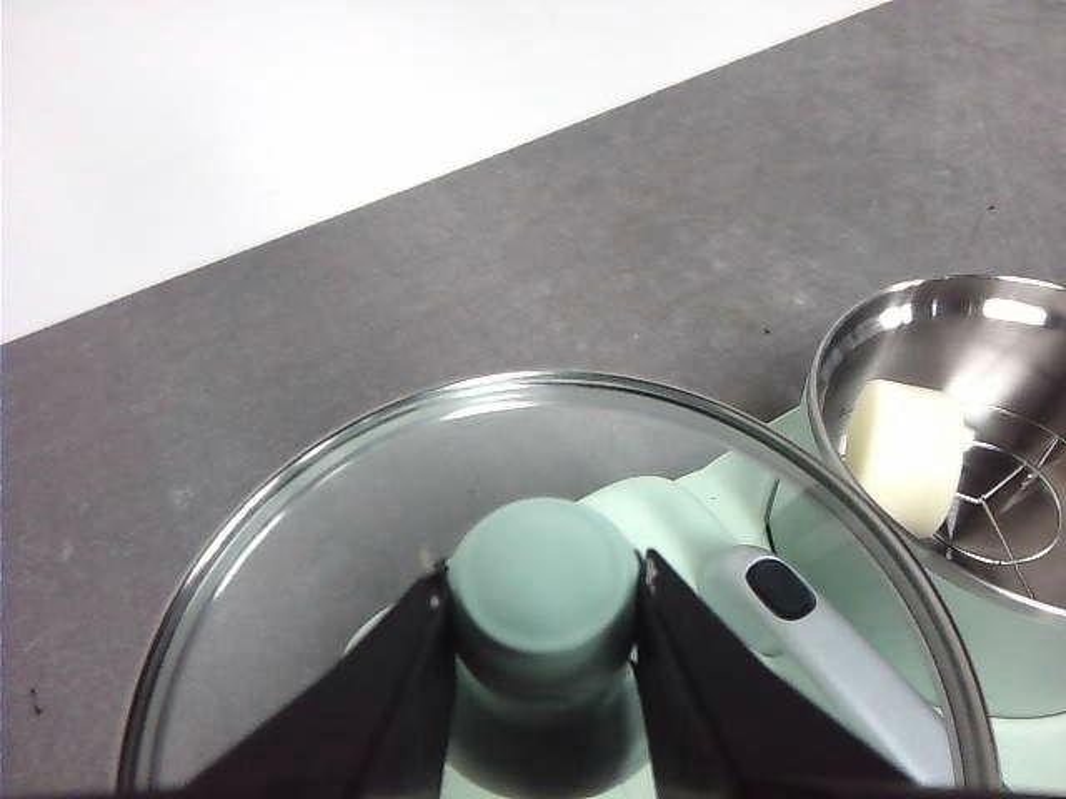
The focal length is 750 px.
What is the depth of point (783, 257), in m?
0.543
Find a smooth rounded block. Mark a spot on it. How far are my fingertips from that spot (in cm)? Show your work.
Where the fingertips would meet: at (551, 581), depth ≈ 12.3 cm
Smooth rounded block: at (906, 455), depth ≈ 29.5 cm
Ahead = object depth − fingertip depth = 29.5 − 12.3 = 17.2 cm
Right of the fingertips ≈ 13.9 cm
Down from the fingertips ≈ -0.8 cm
Total distance = √(ahead² + right² + down²) = √(17.2² + 13.9² + (-0.8)²) = 22.1 cm
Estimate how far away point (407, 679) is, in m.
0.084
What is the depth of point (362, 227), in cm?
59.1
